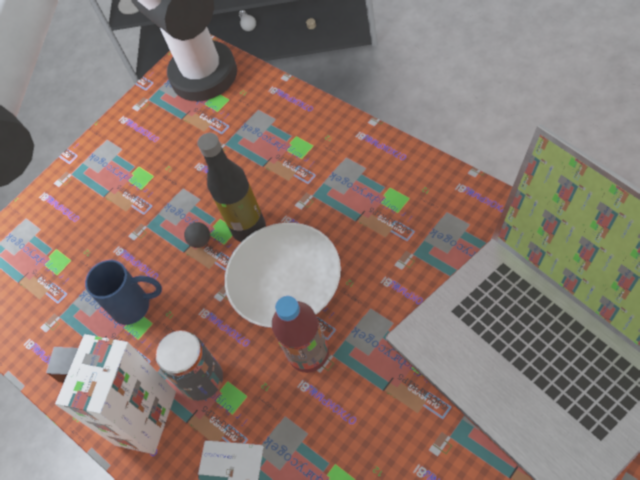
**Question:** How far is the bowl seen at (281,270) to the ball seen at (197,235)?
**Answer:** 147 millimeters

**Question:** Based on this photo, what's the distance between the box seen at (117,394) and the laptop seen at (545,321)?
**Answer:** 589 millimeters

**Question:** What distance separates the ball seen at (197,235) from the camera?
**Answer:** 1202 millimeters

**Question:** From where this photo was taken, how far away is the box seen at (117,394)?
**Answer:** 945 millimeters

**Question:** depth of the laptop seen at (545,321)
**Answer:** 1061 millimeters

